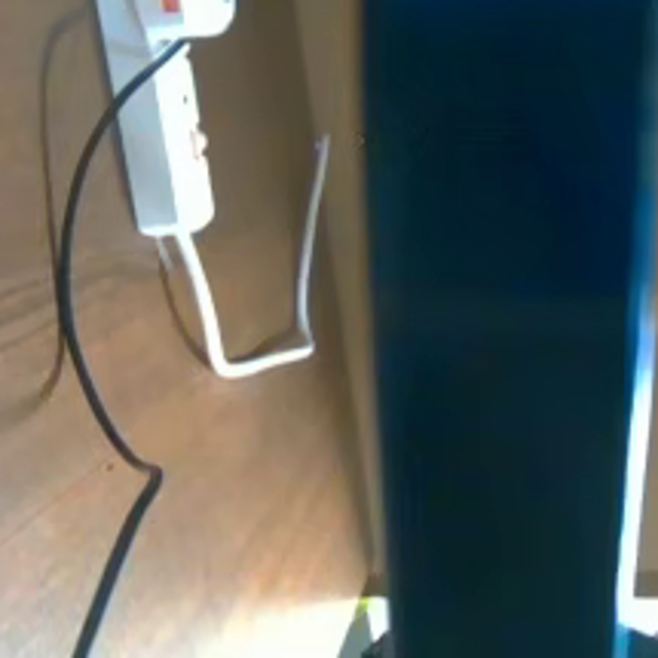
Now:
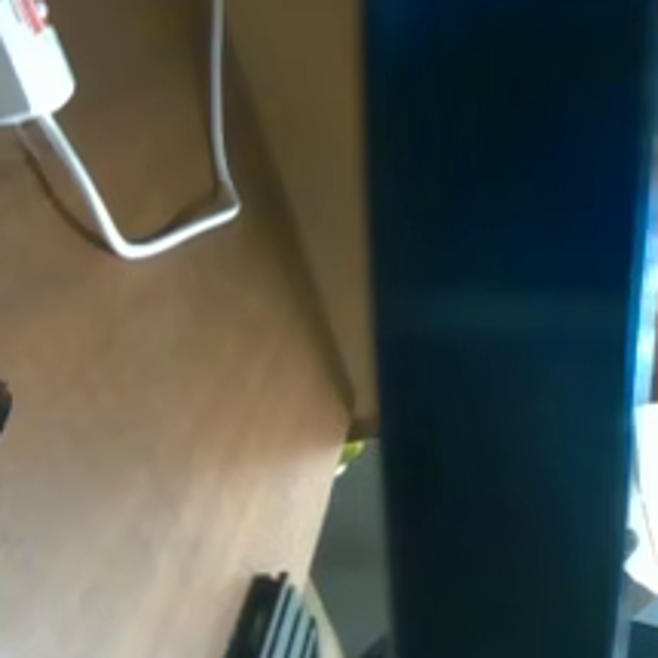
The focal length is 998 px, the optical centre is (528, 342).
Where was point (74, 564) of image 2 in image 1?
[133, 654]
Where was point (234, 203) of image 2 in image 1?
[307, 344]
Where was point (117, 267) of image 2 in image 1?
[211, 381]
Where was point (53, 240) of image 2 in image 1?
[168, 345]
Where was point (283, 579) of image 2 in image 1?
out of view
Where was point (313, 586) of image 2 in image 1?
out of view
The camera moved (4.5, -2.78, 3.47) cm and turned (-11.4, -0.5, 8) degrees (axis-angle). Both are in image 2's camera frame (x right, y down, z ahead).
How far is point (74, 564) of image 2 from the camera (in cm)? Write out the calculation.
Match in image 1: (133, 654)
Lens distortion: small
With the camera's turn undone = (133, 654) rotated by (11.4, 0.5, -8) degrees = (192, 494)
Parallax in x = 192 - 74 = 118 px
Pixels from centre = 192 - 528 = -336 px
Depth = (focal length * move right - pixels from centre * move ahead) / parallax = (998 * 4.5 - (-336) * 3.47) / 118 = (4491 - (-1165.92)) / 118 = 5656.92 / 118 = 47.9 cm
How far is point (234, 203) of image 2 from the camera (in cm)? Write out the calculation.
Match in image 1: (307, 344)
Lens distortion: small
With the camera's turn undone = (307, 344) rotated by (11.4, 0.5, -8) degrees = (301, 175)
Parallax in x = 301 - 234 = 67 px
Pixels from centre = 301 - 528 = -227 px
Depth = (focal length * move right - pixels from centre * move ahead) / parallax = (998 * 4.5 - (-227) * 3.47) / 67 = (4491 - (-787.69)) / 67 = 5278.69 / 67 = 78.8 cm
